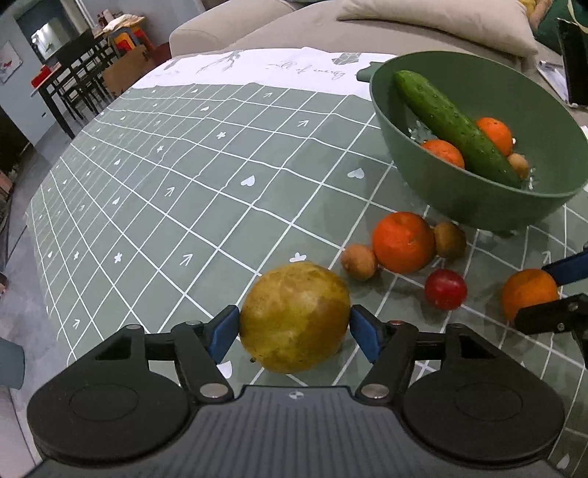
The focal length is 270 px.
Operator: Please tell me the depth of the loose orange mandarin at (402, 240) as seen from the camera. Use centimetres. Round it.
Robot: approximately 16 centimetres
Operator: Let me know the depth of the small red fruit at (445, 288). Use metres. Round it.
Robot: approximately 0.15 metres
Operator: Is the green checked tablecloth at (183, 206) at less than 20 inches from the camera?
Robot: yes
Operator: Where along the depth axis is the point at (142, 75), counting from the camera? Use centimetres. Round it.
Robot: approximately 174 centimetres
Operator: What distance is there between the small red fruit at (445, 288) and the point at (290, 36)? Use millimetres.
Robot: approximately 602 millimetres
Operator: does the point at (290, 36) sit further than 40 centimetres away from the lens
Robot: yes
